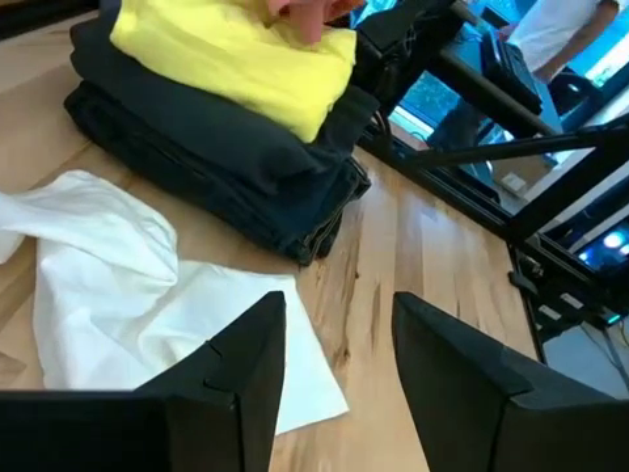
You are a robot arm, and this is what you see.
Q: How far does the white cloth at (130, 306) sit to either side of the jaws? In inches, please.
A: Left: 4.4 in
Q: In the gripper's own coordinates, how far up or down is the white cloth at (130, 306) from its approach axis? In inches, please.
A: Down: 2.9 in
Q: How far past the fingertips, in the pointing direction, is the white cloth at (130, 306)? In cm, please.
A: About 13.9 cm
